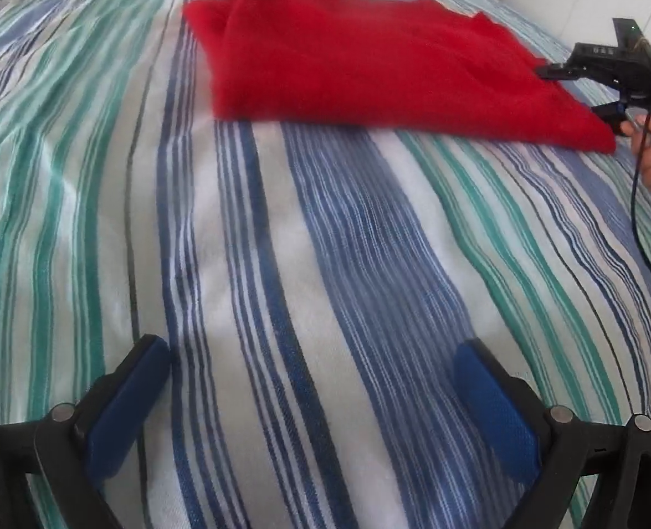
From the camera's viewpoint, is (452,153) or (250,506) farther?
(452,153)

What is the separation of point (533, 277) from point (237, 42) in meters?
0.193

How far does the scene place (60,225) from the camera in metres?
0.101

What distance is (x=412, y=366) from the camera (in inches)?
4.04

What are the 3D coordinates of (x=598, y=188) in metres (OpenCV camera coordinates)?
(0.210, -0.053, 0.196)

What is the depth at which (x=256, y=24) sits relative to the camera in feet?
0.580

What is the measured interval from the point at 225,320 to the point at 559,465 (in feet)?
0.312

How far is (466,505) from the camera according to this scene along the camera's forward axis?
0.260 feet

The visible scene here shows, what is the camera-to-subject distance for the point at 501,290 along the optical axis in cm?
12.5

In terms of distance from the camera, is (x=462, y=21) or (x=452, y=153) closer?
(x=452, y=153)

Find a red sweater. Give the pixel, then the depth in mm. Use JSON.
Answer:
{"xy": [370, 59], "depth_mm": 180}

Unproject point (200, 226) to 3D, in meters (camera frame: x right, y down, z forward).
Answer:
(-0.044, -0.013, 0.115)

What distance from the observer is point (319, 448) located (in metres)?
0.084

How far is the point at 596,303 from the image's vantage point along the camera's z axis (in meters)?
0.132

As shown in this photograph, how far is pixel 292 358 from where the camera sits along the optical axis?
97 millimetres

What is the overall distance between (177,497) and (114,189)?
0.112 metres

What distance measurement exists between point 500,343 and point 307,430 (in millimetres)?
75

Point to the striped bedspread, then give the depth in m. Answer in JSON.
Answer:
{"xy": [314, 264], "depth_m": 0.118}

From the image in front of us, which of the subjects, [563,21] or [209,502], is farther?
[563,21]
